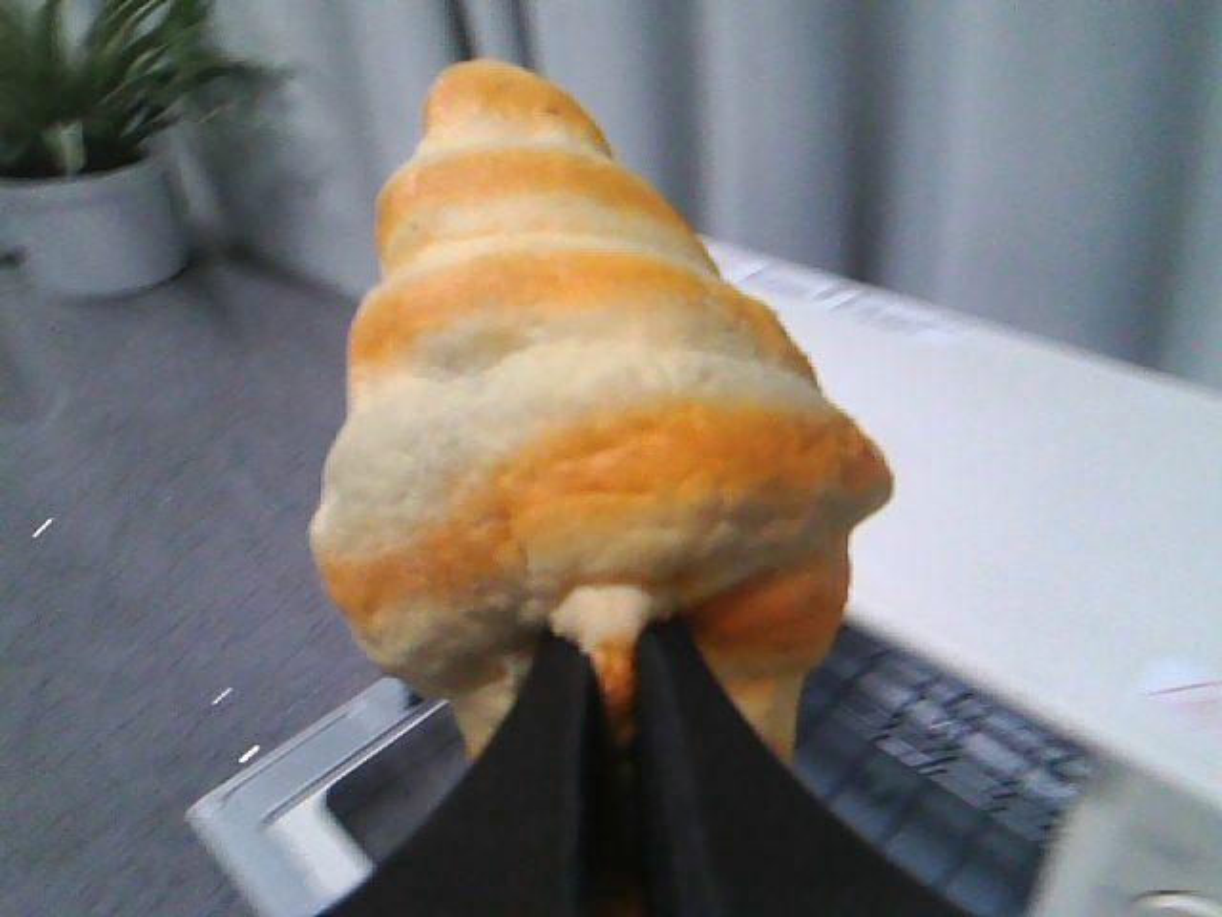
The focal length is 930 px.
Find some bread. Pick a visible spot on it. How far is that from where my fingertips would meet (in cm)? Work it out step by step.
Where the fingertips would meet: at (624, 692), depth ≈ 11.7 cm
Bread: at (573, 421), depth ≈ 11.3 cm
Forward = object depth − fingertip depth = 11.3 − 11.7 = -0.4 cm
Right of the fingertips ≈ -0.6 cm
Down from the fingertips ≈ -3.4 cm
Total distance = √(forward² + right² + down²) = √((-0.4)² + (-0.6)² + (-3.4)²) = 3.5 cm
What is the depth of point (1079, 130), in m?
0.444
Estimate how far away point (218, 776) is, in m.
0.458
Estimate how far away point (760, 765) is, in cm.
8.0
